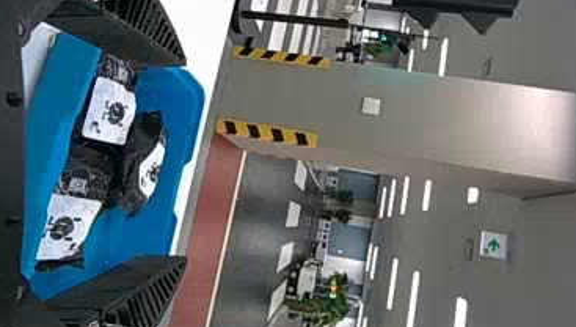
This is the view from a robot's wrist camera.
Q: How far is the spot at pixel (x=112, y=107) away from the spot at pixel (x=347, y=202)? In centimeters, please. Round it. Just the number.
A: 1084
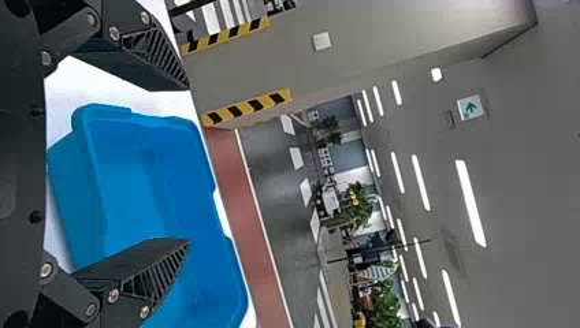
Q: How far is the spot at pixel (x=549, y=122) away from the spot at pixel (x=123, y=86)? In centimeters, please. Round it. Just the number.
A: 293
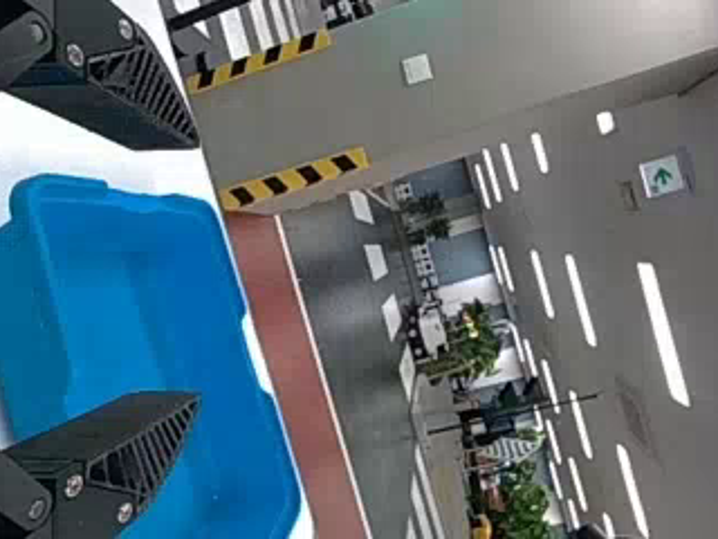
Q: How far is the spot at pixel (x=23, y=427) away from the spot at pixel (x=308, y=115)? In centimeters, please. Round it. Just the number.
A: 237
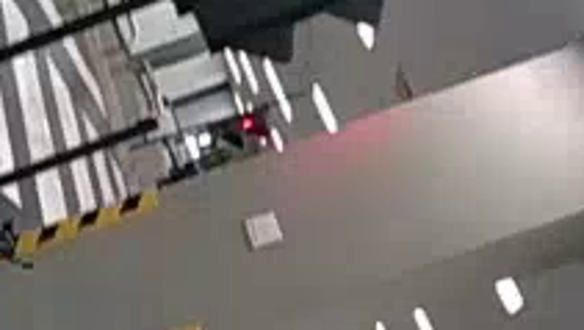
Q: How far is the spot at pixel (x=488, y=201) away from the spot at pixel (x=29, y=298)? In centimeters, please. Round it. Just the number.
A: 186
